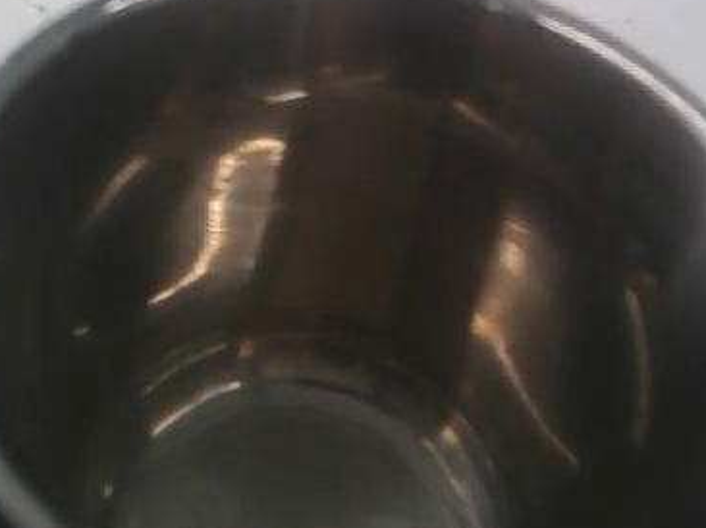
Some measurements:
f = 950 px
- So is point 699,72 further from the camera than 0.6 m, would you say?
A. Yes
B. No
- B
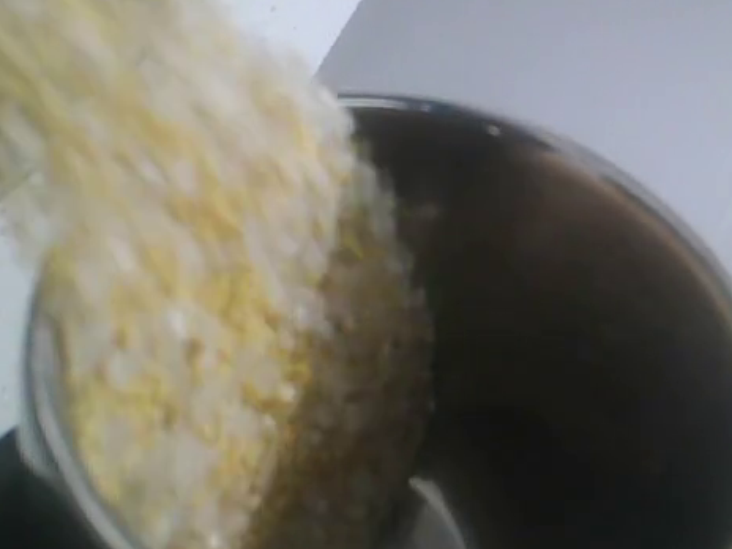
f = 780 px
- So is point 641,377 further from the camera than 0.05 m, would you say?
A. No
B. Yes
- B
